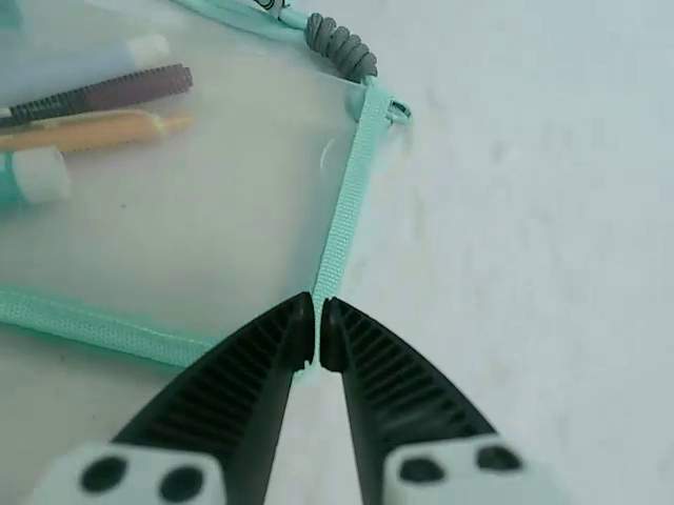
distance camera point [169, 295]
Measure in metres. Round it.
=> Approx. 0.20 metres.
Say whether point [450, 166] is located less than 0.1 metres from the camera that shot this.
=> No.
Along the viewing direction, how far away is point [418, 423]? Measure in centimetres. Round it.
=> Approx. 9 centimetres.
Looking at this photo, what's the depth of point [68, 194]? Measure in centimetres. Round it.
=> Approx. 20 centimetres.
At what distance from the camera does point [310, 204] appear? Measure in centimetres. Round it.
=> Approx. 23 centimetres.
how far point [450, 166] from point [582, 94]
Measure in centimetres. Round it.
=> Approx. 11 centimetres.
